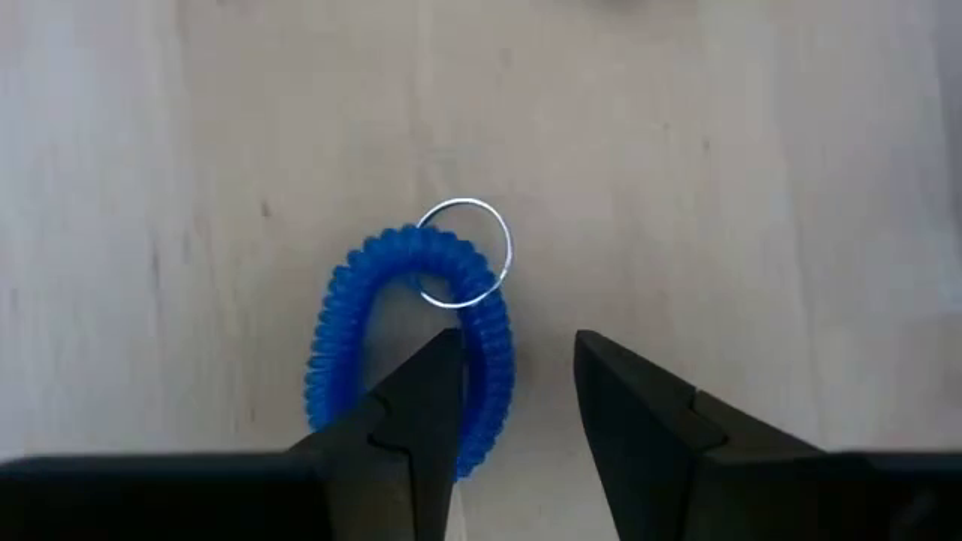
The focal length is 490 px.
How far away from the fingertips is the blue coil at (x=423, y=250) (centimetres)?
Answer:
3.2 cm
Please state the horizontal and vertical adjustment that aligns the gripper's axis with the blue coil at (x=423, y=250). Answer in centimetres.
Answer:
left by 2.3 cm and up by 2.2 cm
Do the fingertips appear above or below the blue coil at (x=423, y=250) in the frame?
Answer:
below
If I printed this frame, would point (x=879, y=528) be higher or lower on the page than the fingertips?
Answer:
lower
